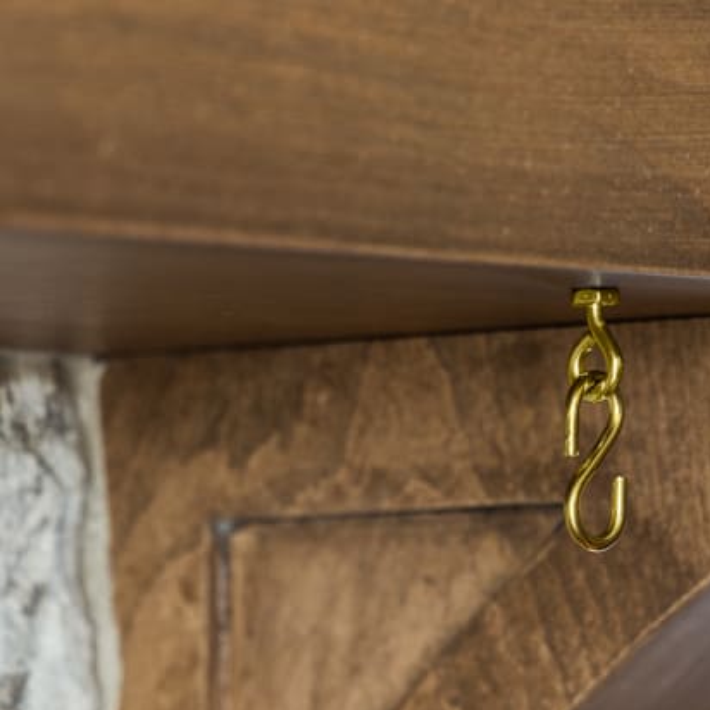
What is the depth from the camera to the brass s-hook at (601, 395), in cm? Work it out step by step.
Opposite edges: (595, 287), (595, 554)
Physical size across the view ≈ 5.7 cm
Size in pixels = 554 - 287 = 267 px
Focal length ≈ 5120 px
Distance from the camera = focal length · physical size / size in pixels = 5120 · 5.7 / 267 = 109.3 cm
